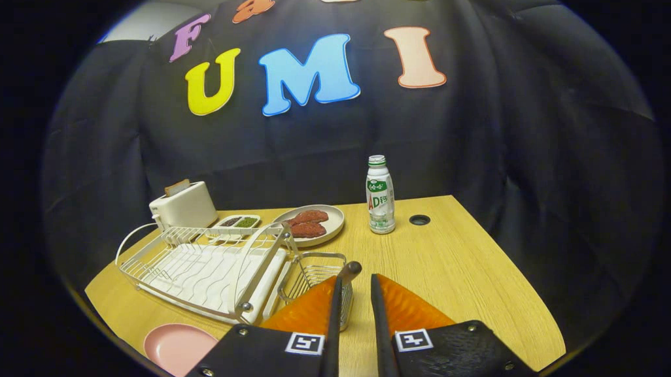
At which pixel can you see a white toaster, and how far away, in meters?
(184, 205), 0.538 meters

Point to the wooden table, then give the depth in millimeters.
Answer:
(452, 277), 282 millimeters

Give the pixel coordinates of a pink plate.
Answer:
(178,346)

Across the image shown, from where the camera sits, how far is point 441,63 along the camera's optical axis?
0.523 m

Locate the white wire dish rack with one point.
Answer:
(204, 271)

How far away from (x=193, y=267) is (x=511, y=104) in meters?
1.068

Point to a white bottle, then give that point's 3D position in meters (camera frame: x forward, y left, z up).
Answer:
(380,196), at (0.445, -0.096, -0.019)

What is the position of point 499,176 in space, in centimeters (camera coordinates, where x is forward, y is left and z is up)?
(60.7, -58.5, 5.4)

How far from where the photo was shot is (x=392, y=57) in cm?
54.8

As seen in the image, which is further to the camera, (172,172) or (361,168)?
(172,172)

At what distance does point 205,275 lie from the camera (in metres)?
0.363

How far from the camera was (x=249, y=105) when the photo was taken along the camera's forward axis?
0.679 m

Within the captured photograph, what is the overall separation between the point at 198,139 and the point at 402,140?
79.6 centimetres

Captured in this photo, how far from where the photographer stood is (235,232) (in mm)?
437

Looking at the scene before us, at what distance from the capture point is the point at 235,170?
763mm

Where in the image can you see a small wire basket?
(313,269)

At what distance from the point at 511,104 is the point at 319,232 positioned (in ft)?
2.515

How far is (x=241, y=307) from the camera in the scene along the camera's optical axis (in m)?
0.207

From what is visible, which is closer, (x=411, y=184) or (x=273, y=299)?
(x=273, y=299)

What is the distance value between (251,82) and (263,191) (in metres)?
0.471

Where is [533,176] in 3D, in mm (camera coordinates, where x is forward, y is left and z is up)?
(457, -620, 52)

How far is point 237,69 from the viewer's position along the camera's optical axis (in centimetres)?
63.9

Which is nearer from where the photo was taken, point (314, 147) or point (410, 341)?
point (410, 341)
